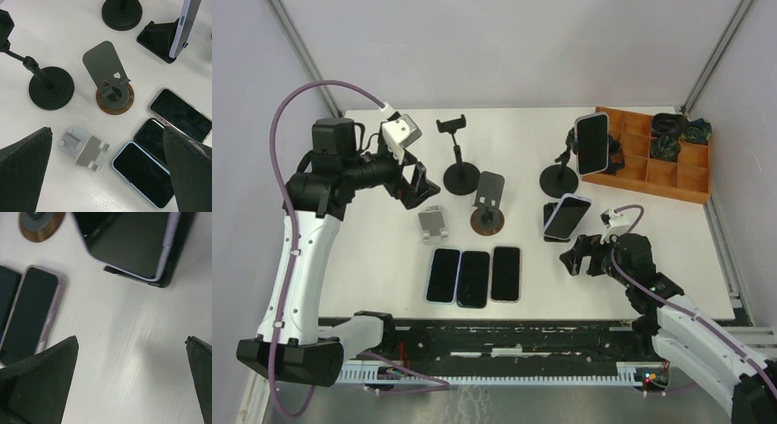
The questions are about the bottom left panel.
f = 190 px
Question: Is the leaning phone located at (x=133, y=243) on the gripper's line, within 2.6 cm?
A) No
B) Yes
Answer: A) No

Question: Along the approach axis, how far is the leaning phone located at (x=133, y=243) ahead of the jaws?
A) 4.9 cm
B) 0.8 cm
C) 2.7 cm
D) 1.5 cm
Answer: A) 4.9 cm

